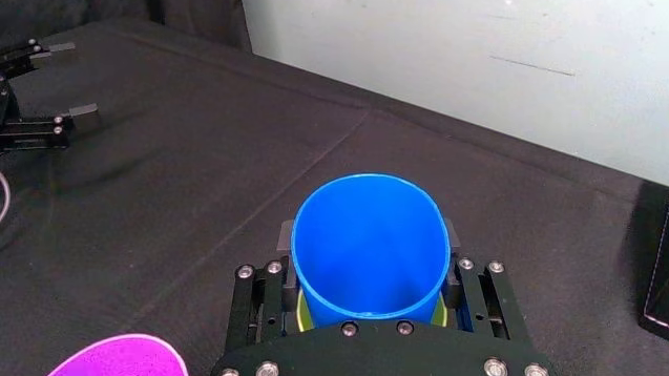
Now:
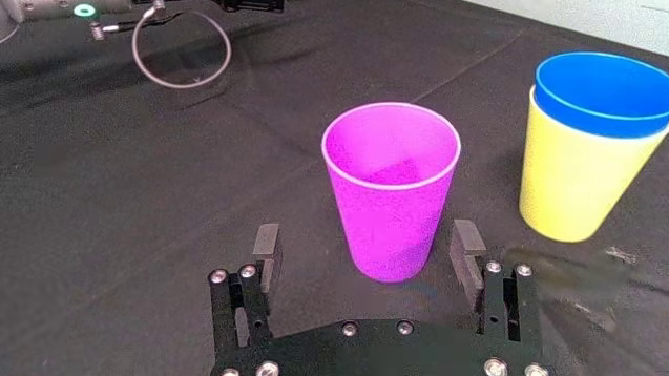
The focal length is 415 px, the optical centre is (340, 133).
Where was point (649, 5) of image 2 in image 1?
[497, 57]
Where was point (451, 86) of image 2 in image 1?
[282, 201]
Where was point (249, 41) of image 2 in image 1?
[63, 154]
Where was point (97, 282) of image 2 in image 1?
out of view
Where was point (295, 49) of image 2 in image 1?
[116, 163]
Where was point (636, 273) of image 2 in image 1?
out of view
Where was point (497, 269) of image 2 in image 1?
on the gripper
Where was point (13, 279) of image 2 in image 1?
out of view
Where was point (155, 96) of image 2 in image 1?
out of view
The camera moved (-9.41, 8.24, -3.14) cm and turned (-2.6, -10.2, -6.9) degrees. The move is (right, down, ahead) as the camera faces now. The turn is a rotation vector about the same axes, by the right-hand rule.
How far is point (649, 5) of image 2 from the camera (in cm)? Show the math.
Same point in image 1: (497, 57)
Lens distortion: small
Without the rotation = (497, 57) rotated by (2.6, 10.2, 6.9) degrees = (601, 56)
Disparity in y = 56 - 5 = 51 px
Pixels from centre = 56 - 133 = -77 px
Depth = (focal length * move down - pixels from centre * move ahead) / disparity = (415 * 8.24 - (-77) * (-3.14)) / 51 = (3419.6 - 241.78) / 51 = 3177.82 / 51 = 62.3 cm
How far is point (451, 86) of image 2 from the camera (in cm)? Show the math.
Same point in image 1: (282, 201)
Lens distortion: small
Without the rotation = (282, 201) rotated by (2.6, 10.2, 6.9) degrees = (350, 178)
Disparity in x = 350 - 451 = -101 px
Pixels from centre = 350 - 340 = 10 px
Depth = (focal length * move right - pixels from centre * move ahead) / disparity = (415 * (-9.41) - 10 * (-3.14)) / (-101) = (-3905.15 - (-31.4)) / (-101) = -3873.75 / (-101) = 38.4 cm
